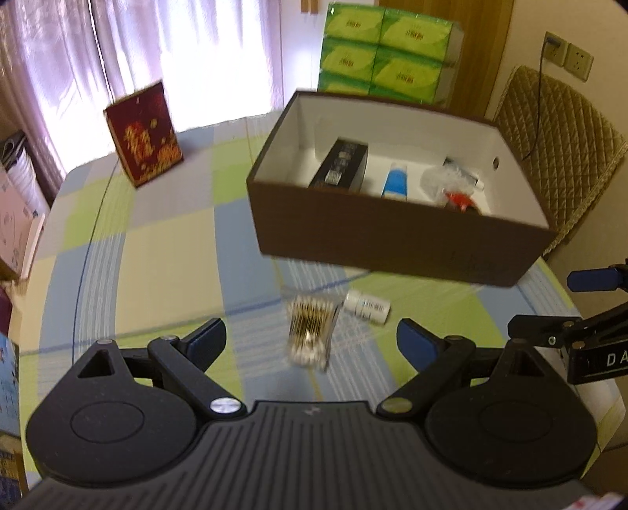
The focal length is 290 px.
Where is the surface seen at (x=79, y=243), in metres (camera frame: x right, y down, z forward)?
(-0.374, -0.011, 0.363)

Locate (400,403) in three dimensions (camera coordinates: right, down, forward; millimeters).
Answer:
(21, 37, 61)

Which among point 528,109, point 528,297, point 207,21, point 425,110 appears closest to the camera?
point 528,297

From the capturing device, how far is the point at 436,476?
0.125ft

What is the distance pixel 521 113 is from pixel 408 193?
1.947ft

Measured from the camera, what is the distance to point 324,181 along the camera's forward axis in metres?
0.323

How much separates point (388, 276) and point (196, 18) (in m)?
1.340

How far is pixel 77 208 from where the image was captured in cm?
41.3

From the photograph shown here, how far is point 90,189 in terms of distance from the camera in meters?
0.445

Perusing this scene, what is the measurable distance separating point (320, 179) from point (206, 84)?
1.234m

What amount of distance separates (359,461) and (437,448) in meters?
0.016

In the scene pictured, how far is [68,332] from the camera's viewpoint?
274 millimetres

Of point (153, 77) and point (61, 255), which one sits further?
point (153, 77)

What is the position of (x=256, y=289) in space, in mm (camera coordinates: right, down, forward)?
(-64, 45, 330)

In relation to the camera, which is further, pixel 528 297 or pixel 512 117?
pixel 512 117

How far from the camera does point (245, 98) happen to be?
1.313 metres

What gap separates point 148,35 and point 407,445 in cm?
149.5

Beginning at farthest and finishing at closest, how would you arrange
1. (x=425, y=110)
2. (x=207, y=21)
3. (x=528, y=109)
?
(x=207, y=21) > (x=528, y=109) > (x=425, y=110)

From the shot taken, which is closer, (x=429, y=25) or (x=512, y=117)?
(x=429, y=25)

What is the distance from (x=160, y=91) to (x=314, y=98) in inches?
9.57

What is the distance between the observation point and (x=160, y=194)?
43.1 cm

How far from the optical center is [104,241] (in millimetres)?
368

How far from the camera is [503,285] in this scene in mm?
323
